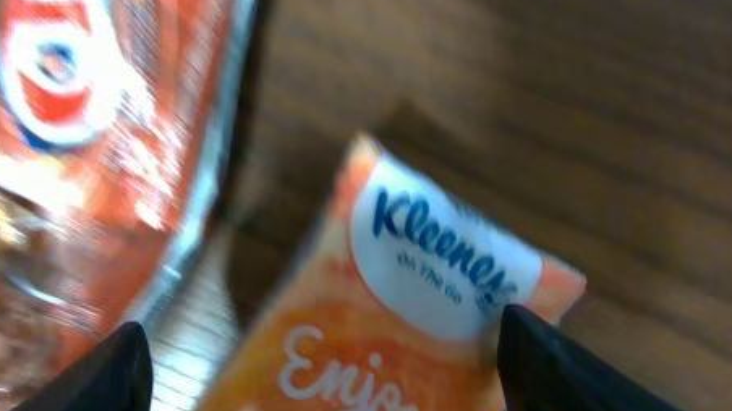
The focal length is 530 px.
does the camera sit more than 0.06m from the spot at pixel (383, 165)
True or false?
true
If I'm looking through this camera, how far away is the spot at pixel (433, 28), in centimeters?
around 12.8cm
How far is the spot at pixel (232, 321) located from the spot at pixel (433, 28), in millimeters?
around 85mm
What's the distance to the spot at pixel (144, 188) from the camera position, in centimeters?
around 10.1cm
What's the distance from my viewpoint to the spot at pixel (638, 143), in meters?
around 0.129m
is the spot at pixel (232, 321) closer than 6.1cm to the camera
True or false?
false
